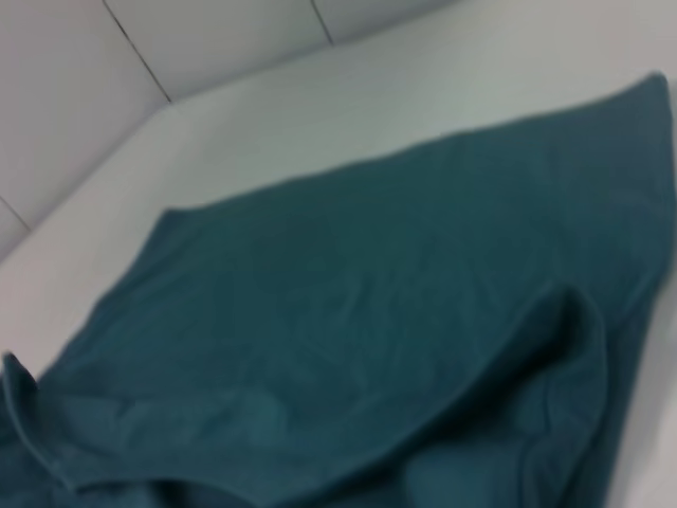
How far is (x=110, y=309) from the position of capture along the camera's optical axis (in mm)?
623

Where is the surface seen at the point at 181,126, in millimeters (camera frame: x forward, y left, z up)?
(1039, 263, 211)

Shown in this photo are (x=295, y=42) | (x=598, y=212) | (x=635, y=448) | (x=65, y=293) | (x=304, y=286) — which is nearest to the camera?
(x=635, y=448)

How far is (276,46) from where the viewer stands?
3.374ft

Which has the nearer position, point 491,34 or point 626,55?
point 626,55

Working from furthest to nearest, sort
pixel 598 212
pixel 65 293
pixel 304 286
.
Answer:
pixel 65 293 > pixel 304 286 > pixel 598 212

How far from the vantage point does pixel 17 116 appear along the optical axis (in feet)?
3.21

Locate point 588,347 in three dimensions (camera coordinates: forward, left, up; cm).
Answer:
(30.3, -11.5, -4.3)

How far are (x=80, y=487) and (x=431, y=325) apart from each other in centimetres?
25.4

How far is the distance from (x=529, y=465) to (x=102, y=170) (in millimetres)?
944

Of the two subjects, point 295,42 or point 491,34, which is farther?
point 295,42

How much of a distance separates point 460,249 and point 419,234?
0.05 m

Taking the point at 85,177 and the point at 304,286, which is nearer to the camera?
the point at 304,286

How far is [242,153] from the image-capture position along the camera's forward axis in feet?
2.65

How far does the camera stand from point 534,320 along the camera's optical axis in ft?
1.04

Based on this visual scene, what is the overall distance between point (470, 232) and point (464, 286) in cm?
5.7

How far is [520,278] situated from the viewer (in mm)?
392

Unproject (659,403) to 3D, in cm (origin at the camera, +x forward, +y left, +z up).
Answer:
(28.9, -14.1, -6.5)

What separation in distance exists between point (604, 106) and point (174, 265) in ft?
1.36

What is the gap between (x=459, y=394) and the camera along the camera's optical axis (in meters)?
0.32

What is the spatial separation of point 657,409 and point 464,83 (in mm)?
446

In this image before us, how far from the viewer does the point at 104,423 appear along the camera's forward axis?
0.47m

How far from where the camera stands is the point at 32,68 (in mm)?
999
